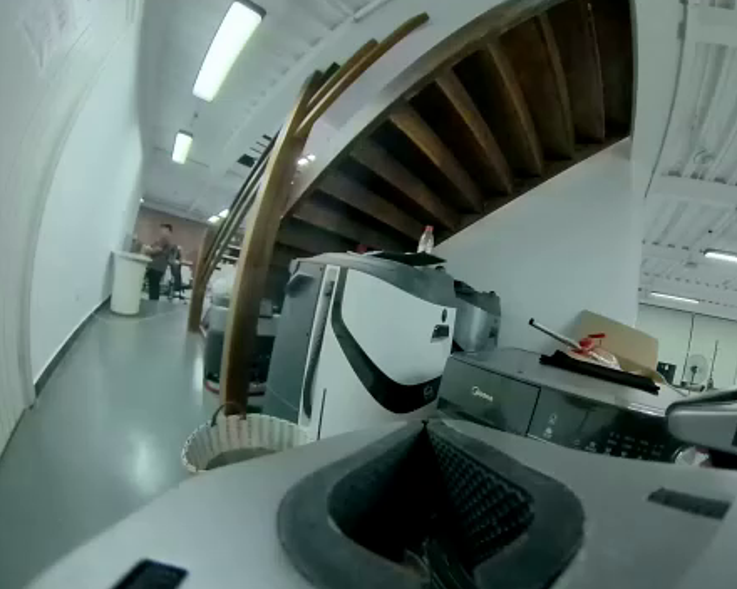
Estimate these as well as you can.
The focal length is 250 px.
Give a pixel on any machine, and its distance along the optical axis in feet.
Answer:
column 556, row 402, 1.1 feet
